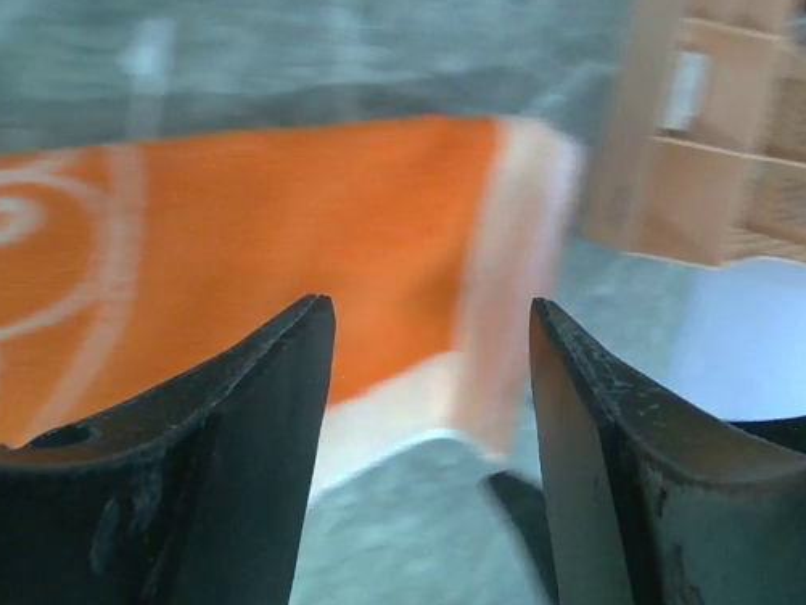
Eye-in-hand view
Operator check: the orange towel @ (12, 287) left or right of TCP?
left
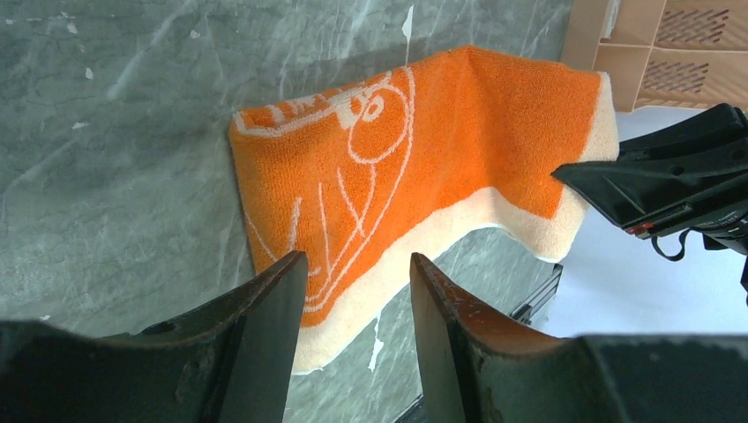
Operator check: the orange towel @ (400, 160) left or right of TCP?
right
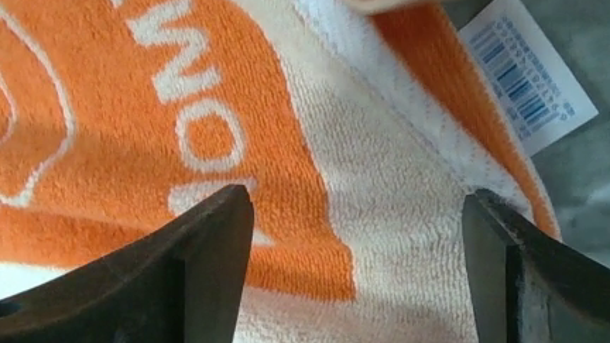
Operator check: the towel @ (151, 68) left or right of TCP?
left
